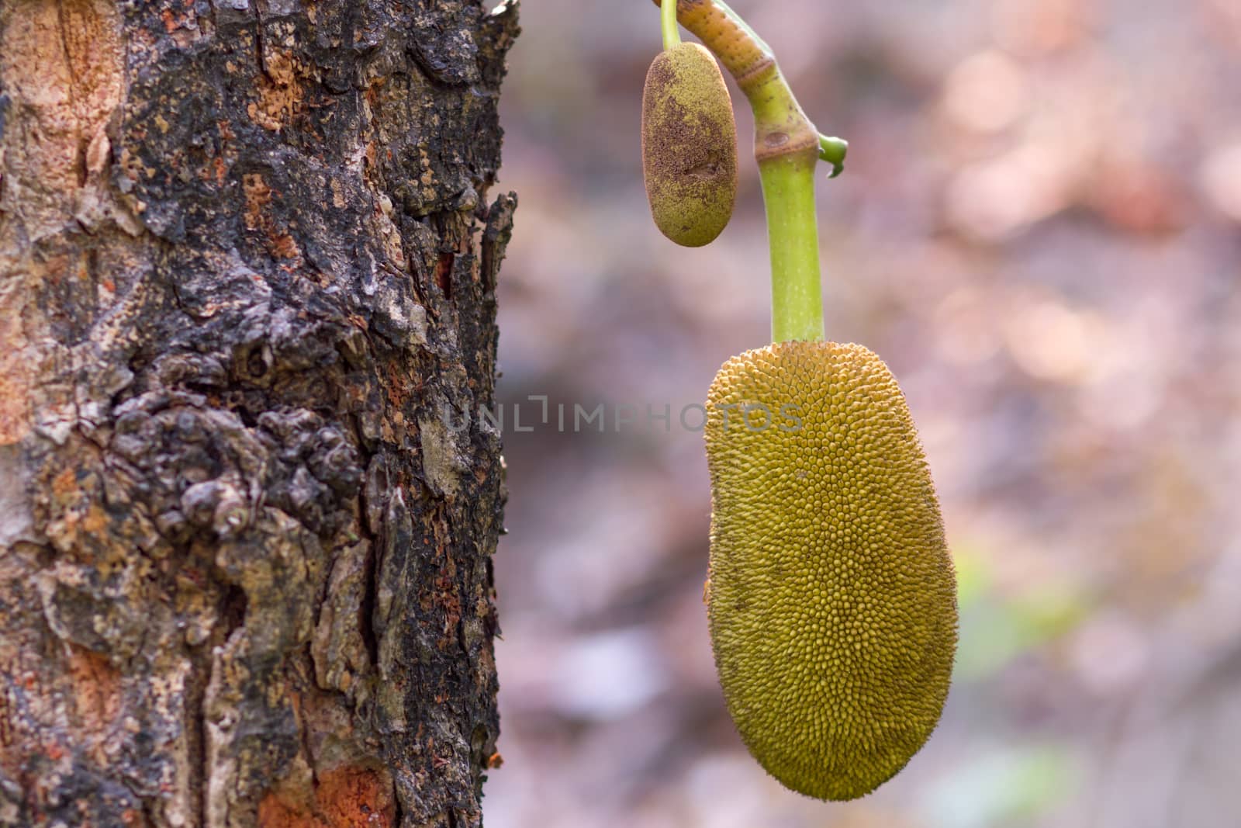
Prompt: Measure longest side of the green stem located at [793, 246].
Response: Around 0.050 metres long.

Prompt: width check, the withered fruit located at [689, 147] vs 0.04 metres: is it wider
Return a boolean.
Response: False

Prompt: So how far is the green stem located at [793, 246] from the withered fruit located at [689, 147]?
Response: Estimated: 0.056 metres.

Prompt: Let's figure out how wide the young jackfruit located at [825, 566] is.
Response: About 0.062 metres across.

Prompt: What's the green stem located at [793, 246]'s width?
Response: That'd be about 0.013 metres.

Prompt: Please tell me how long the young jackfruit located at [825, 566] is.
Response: I'd guess 0.120 metres.

